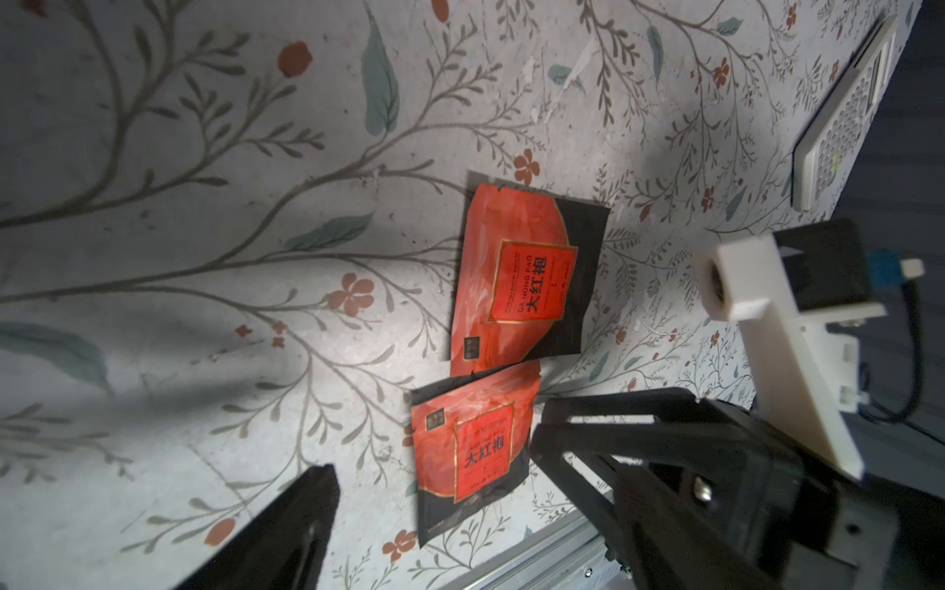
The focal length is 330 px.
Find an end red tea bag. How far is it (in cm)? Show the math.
Pixel: (533, 238)
Edge pixels: (510, 364), (541, 194)
Size in pixels = sqrt((541 - 510)^2 + (364 - 194)^2) = 173 px
Actual size ≈ 7.9 cm
Distance from the camera = focal length * actual size / size in pixels = 330 * 7.9 / 173 = 15.1 cm
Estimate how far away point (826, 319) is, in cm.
12.8
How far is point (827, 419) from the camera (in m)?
0.121
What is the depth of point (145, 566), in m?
0.107
